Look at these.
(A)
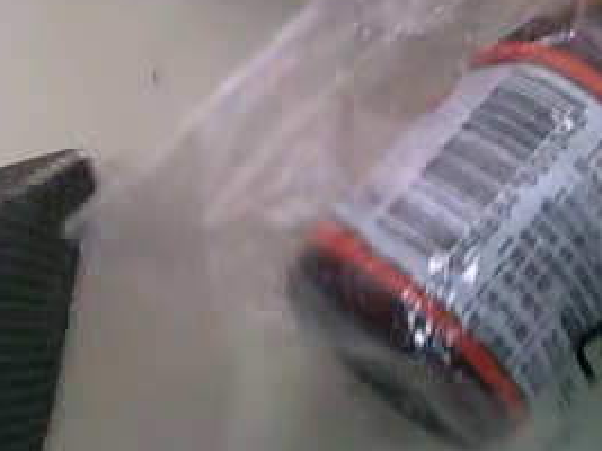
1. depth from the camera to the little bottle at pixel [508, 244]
3.1 inches
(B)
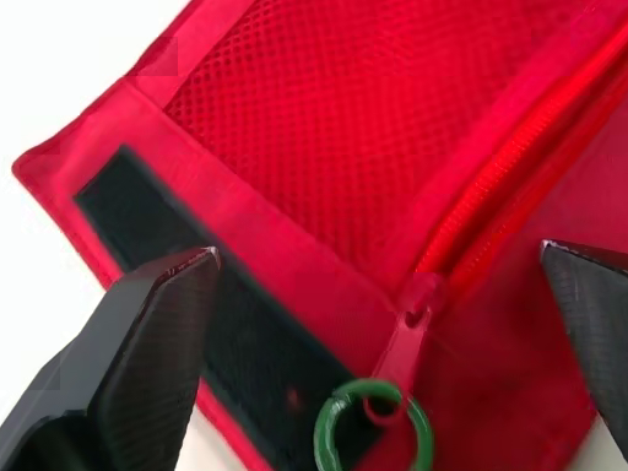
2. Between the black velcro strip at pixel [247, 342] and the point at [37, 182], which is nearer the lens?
The black velcro strip at pixel [247, 342]
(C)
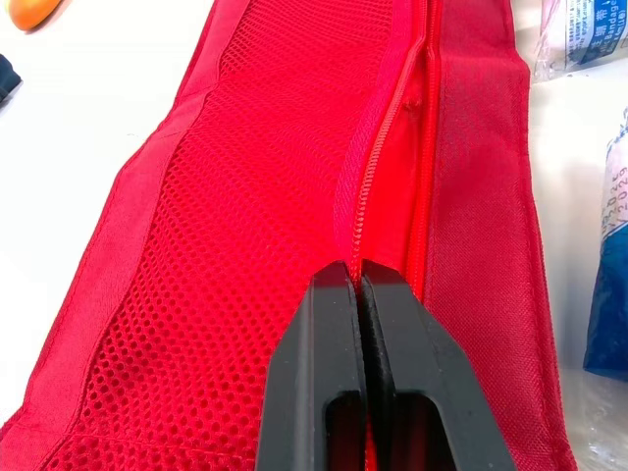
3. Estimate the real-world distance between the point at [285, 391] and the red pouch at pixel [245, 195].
3.6 inches
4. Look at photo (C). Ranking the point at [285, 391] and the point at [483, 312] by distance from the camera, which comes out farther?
The point at [483, 312]
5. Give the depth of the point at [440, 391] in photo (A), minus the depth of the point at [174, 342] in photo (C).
-1.8 inches
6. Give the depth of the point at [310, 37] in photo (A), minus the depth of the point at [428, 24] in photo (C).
-1.9 inches
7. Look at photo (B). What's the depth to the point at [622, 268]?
2.9 inches
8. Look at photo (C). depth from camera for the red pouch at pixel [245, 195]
5.5 inches
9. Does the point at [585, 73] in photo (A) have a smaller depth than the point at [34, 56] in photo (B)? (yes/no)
Yes
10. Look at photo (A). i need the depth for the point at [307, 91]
4.1 inches
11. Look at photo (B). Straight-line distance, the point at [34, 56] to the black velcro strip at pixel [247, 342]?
7.7 inches
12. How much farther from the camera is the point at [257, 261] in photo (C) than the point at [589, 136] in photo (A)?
1.6 inches
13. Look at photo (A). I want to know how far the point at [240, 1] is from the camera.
4.5 inches
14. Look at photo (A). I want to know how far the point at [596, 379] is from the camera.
3.9 inches
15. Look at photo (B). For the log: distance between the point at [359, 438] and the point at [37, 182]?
5.7 inches
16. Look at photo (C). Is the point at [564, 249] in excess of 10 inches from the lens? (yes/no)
No
